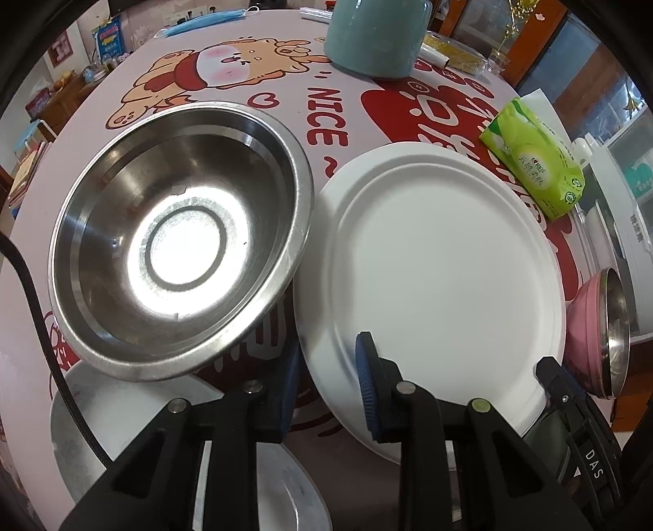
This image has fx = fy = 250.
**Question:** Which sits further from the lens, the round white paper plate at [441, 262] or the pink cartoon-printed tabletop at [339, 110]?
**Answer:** pink cartoon-printed tabletop

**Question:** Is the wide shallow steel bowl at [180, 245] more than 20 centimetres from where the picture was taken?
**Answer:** No

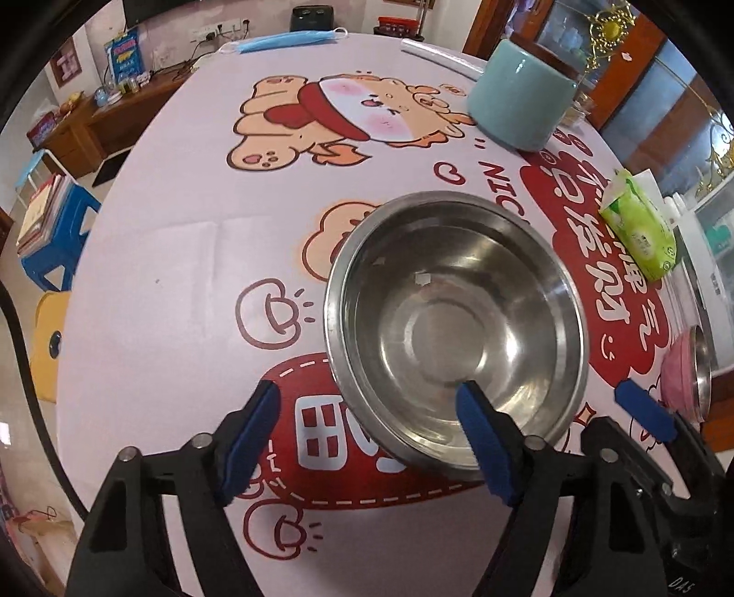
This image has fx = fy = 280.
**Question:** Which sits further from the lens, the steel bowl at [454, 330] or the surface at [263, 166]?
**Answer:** surface at [263, 166]

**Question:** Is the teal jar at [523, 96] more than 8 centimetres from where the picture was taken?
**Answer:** Yes

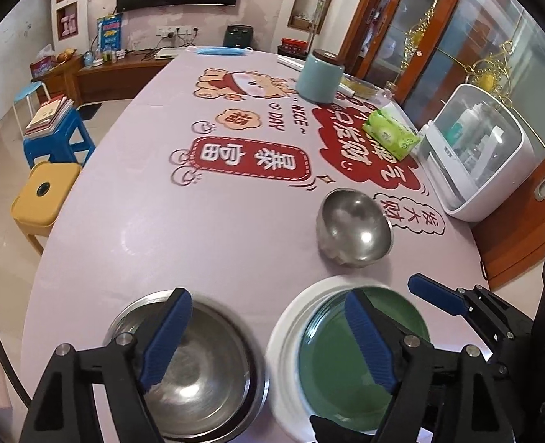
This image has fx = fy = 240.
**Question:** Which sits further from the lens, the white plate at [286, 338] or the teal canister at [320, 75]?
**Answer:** teal canister

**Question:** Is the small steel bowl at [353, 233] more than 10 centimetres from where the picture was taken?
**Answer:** Yes

